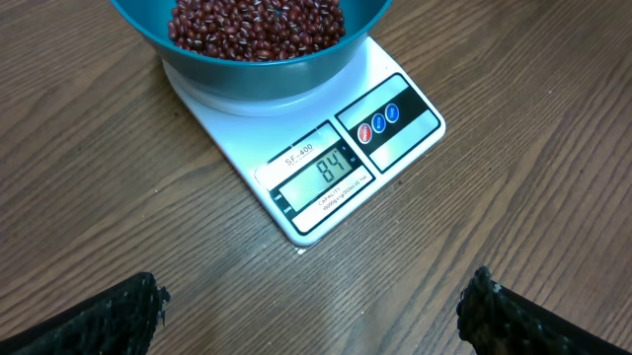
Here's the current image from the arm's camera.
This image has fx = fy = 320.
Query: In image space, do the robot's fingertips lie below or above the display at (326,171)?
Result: Below.
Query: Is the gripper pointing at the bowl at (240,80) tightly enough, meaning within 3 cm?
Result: Nope.
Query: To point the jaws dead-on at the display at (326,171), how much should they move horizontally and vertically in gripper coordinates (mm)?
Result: Right by 7 mm, down by 23 mm.
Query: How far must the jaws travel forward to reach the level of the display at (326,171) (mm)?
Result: 135 mm.
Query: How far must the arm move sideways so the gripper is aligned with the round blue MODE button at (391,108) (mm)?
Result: Right by 57 mm.
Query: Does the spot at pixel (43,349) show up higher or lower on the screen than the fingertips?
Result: Lower.
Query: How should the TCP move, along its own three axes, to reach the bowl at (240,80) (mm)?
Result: Left by 40 mm, up by 44 mm, forward by 104 mm.
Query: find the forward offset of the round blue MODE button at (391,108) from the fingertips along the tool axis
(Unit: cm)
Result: 17.4 cm.
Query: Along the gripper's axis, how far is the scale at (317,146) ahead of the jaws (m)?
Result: 0.145 m.
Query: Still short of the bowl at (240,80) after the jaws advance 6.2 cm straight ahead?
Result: Yep.
